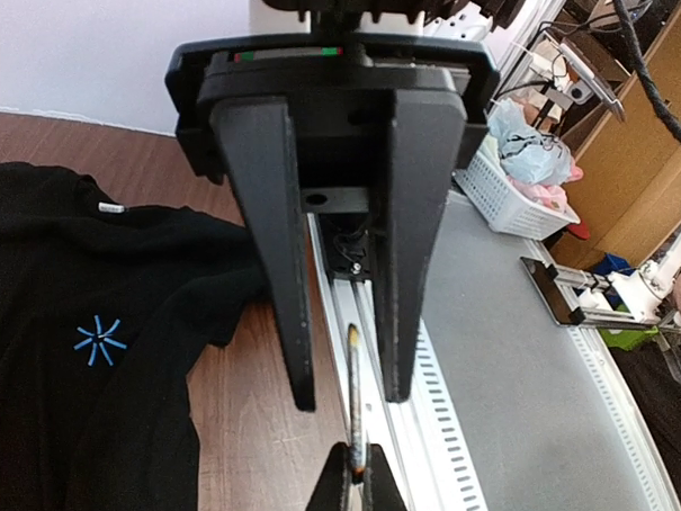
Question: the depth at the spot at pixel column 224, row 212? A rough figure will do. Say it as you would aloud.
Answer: eighteen inches

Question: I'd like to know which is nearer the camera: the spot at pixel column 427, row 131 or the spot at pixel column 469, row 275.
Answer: the spot at pixel column 427, row 131

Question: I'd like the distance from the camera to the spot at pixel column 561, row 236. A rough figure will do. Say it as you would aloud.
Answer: ninety-seven inches

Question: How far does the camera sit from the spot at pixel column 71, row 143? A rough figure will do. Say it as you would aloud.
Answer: seventeen inches

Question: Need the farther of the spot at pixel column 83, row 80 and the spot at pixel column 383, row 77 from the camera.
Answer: the spot at pixel column 83, row 80

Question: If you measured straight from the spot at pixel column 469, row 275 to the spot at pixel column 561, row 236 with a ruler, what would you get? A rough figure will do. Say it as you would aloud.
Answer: ninety-three inches

